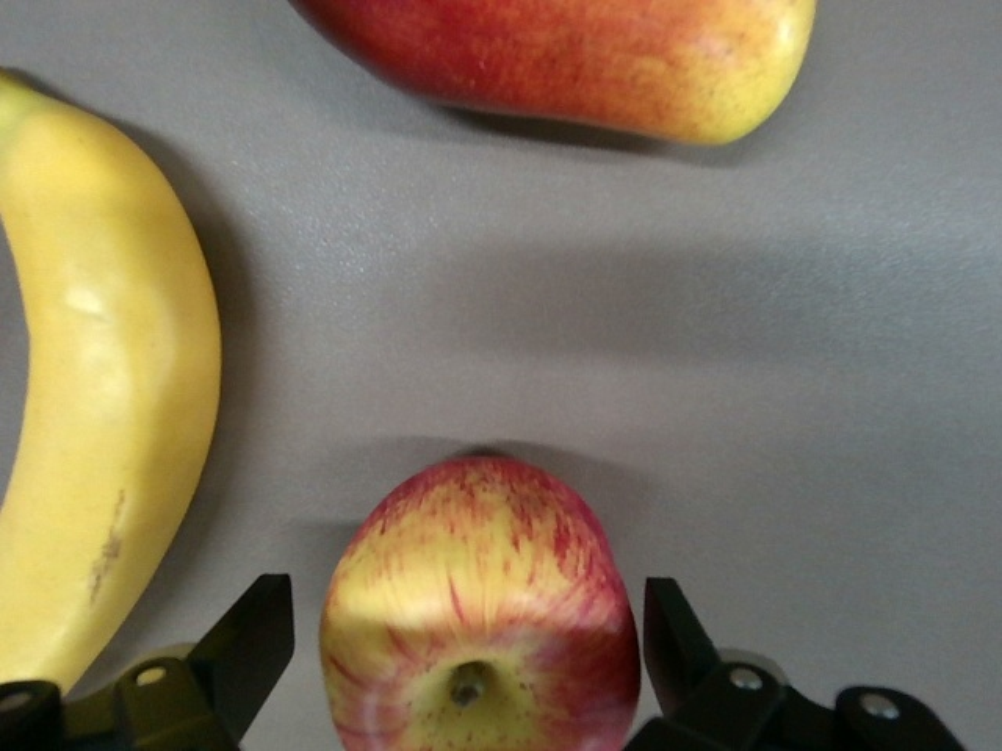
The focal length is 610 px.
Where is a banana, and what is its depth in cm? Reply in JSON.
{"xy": [110, 262], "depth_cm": 13.5}
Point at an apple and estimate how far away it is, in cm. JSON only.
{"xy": [478, 629], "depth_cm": 11.2}
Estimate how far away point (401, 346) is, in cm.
16.8
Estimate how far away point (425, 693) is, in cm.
11.7
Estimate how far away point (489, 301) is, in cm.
16.5
